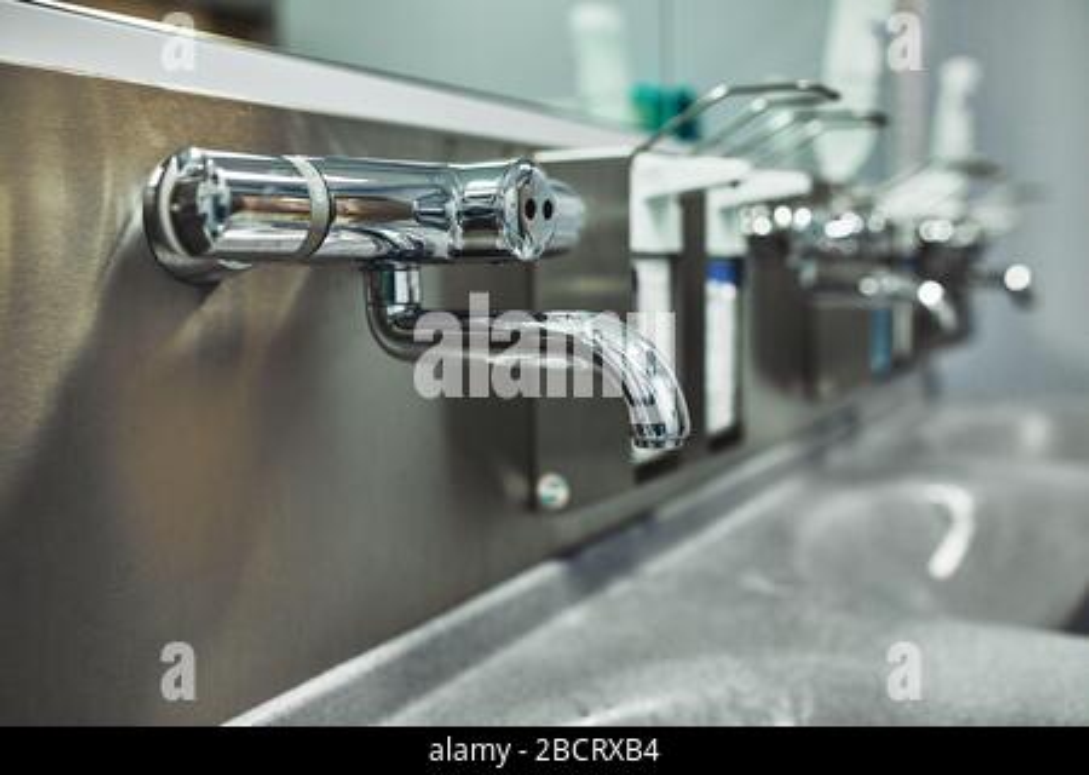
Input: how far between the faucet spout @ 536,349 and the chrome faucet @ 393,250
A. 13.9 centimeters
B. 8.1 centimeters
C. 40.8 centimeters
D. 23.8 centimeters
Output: B
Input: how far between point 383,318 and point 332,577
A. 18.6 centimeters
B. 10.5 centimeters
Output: A
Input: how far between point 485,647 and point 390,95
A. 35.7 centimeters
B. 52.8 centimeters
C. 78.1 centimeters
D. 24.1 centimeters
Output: A
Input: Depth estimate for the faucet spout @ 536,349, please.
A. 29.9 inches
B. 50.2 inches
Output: A
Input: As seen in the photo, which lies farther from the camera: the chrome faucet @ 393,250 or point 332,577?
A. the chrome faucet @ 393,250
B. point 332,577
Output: B
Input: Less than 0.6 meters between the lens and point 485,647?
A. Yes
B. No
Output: B
